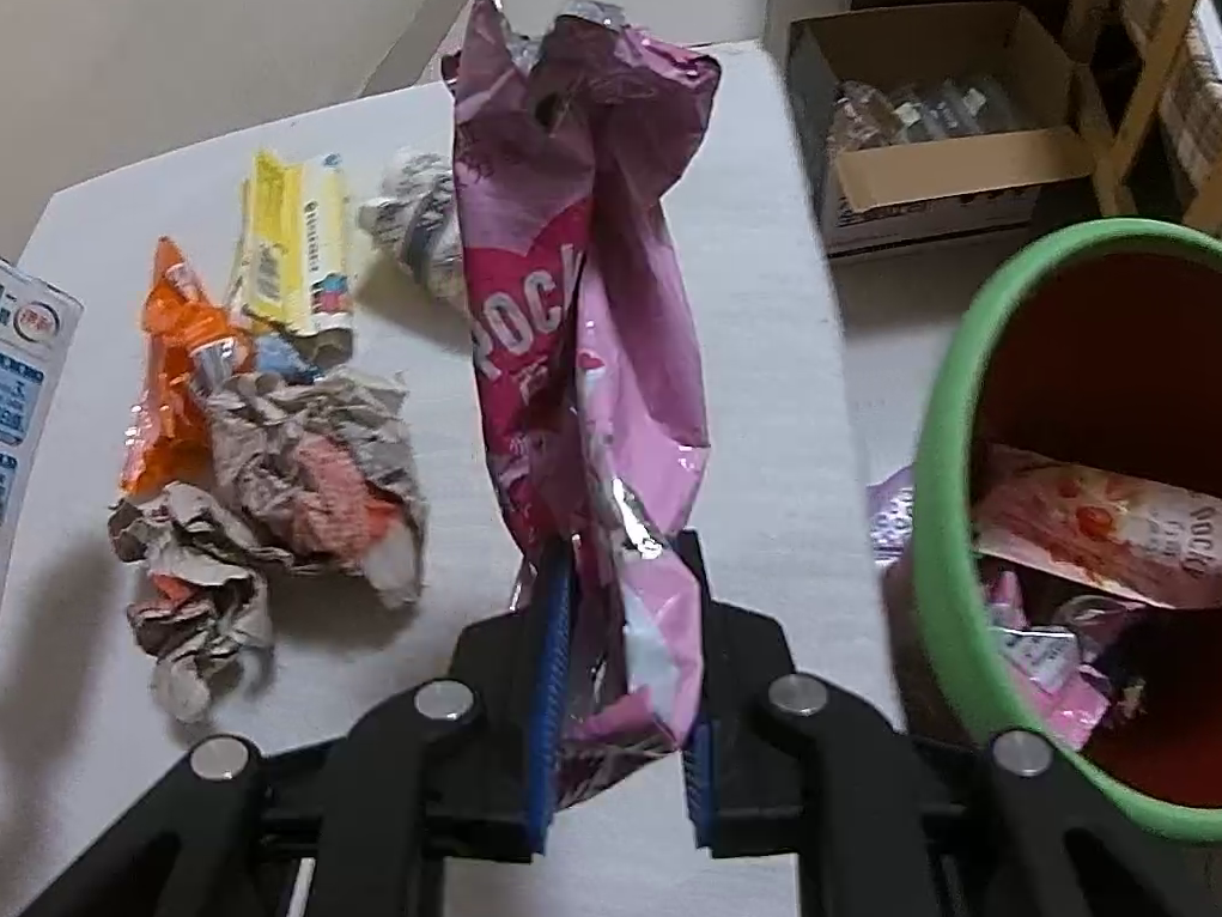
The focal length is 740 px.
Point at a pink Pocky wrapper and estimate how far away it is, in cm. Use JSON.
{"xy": [584, 364], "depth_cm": 11.3}
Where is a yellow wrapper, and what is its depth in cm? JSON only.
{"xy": [297, 250], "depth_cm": 31.7}
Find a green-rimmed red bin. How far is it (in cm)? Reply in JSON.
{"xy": [1175, 532], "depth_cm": 29.0}
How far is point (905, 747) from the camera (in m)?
0.07
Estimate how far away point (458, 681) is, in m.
0.08
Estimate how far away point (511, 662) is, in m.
0.09
